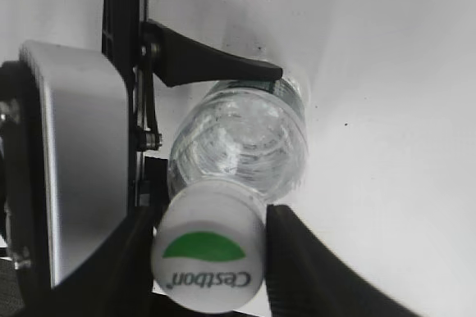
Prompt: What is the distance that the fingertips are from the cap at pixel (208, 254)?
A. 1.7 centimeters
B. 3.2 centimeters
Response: A

